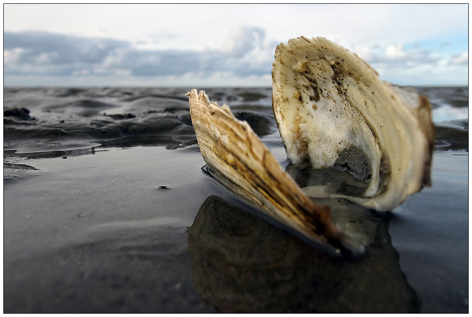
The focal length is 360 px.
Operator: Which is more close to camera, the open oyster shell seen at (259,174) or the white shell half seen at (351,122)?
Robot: The open oyster shell
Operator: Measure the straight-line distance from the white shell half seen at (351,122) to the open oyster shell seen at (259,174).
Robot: 0.073 m
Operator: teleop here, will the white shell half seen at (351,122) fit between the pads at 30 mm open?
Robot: No
